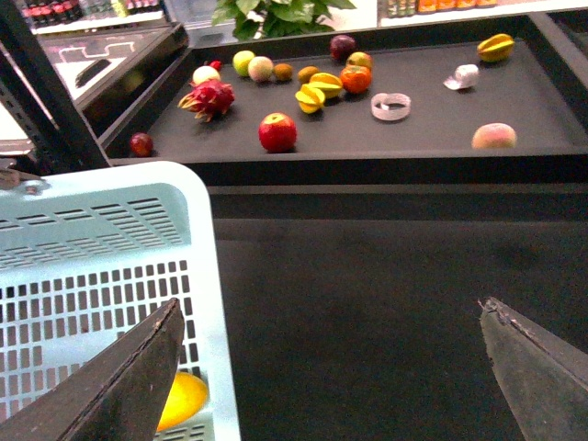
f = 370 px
is the basket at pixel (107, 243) more right than the gripper fingers
Write 1 for yes and 0 for no.
0
Along the approach vector, what's the offset from the TCP to the basket? Round it.
about 26 centimetres
